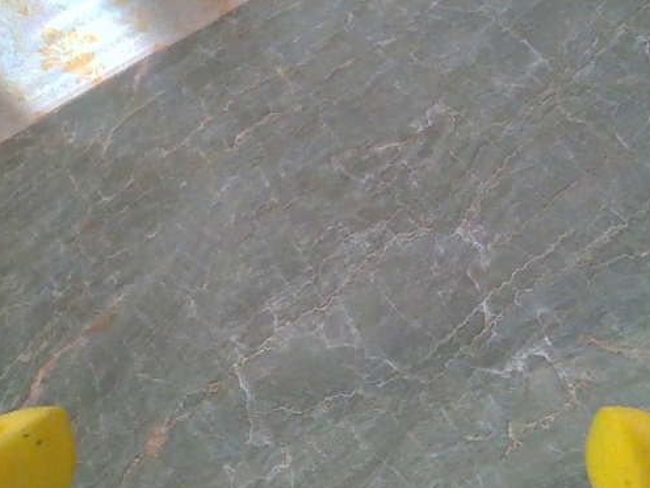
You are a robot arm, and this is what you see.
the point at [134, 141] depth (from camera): 42.2cm
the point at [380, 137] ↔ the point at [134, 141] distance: 21.6cm
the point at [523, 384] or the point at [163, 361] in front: The point at [523, 384]
